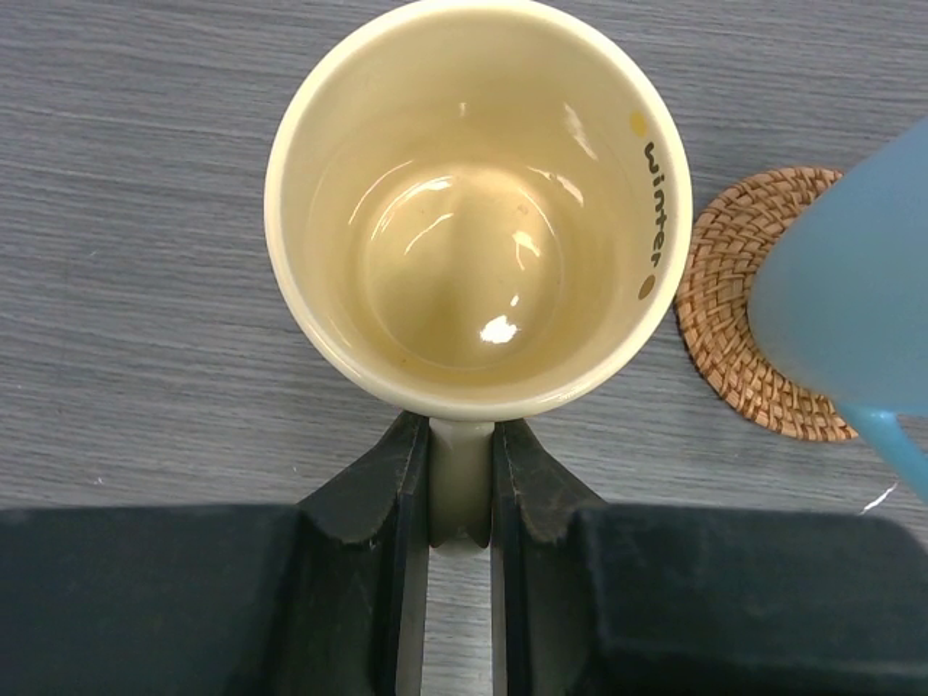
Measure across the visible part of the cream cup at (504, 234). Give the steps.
True span ≈ 7.3 cm
Edge pixels: (318, 349), (677, 129)
Apparent span = √((677 - 318)² + (349 - 129)²) = 421 px
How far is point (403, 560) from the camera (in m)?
0.073
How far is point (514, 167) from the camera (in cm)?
13.6
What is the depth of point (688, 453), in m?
0.209
